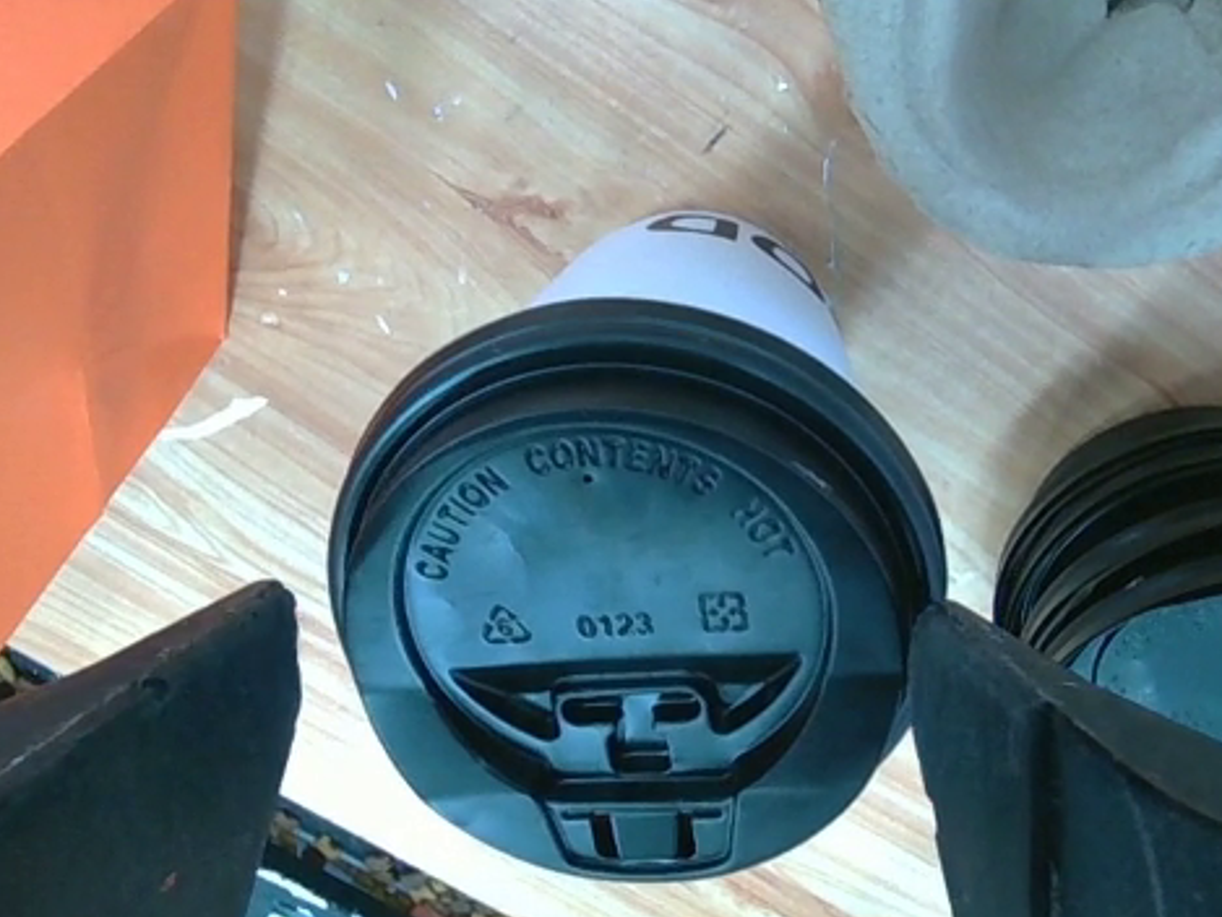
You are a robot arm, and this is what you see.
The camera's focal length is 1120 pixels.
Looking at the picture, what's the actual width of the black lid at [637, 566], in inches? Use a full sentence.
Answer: The real-world width of the black lid at [637, 566] is close to 3.0 inches.
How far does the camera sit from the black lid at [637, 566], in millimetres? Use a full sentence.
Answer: In camera coordinates, the black lid at [637, 566] has a depth of 140 millimetres.
